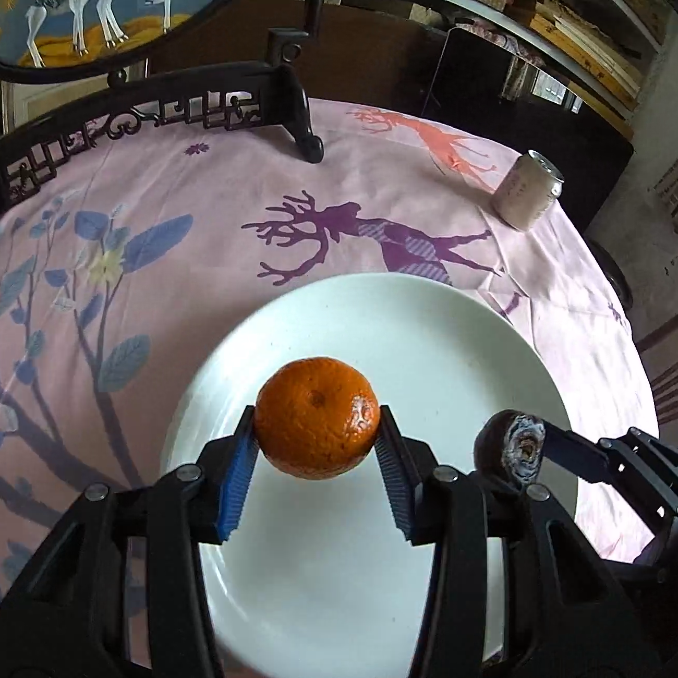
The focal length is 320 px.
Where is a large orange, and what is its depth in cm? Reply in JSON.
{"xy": [316, 410], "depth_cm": 9.7}
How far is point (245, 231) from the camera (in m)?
0.229
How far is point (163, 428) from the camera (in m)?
0.156
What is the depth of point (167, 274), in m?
0.200
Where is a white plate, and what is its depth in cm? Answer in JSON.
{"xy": [316, 589], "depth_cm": 12.5}
